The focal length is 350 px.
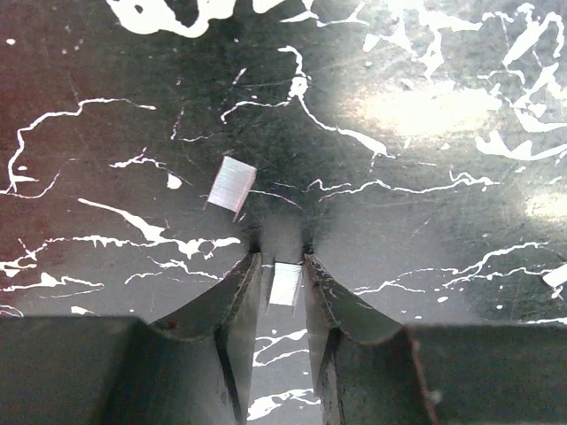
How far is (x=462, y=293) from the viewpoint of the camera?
6.40 inches

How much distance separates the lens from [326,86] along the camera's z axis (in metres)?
0.113

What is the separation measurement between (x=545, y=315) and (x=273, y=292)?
0.137 meters

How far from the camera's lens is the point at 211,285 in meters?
0.159

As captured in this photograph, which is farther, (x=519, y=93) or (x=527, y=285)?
(x=527, y=285)

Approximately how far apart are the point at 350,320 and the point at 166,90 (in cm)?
9.1

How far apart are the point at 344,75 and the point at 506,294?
131mm

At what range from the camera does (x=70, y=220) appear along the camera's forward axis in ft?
0.458

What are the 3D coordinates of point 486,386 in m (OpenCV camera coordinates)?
(0.018, 0.015, 0.030)

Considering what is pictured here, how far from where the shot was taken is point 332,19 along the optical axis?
0.102 metres

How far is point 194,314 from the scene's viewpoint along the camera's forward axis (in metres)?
0.081

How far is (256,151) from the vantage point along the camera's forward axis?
0.124m

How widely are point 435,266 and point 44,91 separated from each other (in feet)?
0.540

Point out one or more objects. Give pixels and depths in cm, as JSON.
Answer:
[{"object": "black marbled table", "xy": [425, 176], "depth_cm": 13.0}]

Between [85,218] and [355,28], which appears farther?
[85,218]

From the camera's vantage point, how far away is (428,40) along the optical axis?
4.15 inches

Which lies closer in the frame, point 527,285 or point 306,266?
point 306,266

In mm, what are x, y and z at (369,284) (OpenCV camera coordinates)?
(39, 32, 159)
